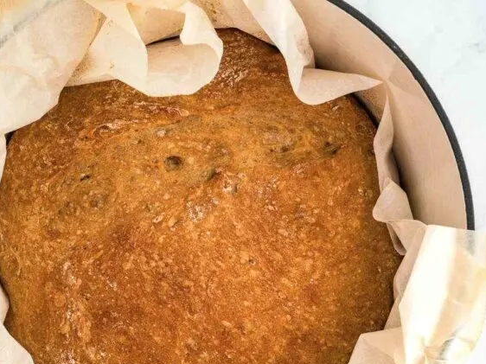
**Question:** Camera distance of the bread loaf located at <193, 248>, in cm?
**Answer:** ~56 centimetres

**Question:** Tell me the distance between the bread loaf located at <193, 248> and the point at <451, 79>. (Unit: cm)
**Answer:** ~18 centimetres

**Question:** How far away from the viewer does the point at <224, 109> sit, in cm?
**Answer:** ~56 centimetres

**Question:** Between the point at <224, 109> and the point at <241, 124>, what's the distance, in cm?
**Answer:** ~1 centimetre

**Question:** Where along the depth axis is the point at <241, 124>, counting from the camera, in cm?
**Answer:** ~56 centimetres

**Question:** Estimate depth: the point at <321, 164>. (Unit: cm)
**Answer:** ~55 centimetres

**Question:** The point at <451, 79>: more than 100 centimetres from the lens or not? Write 1 for yes and 0 for no.
**Answer:** 0

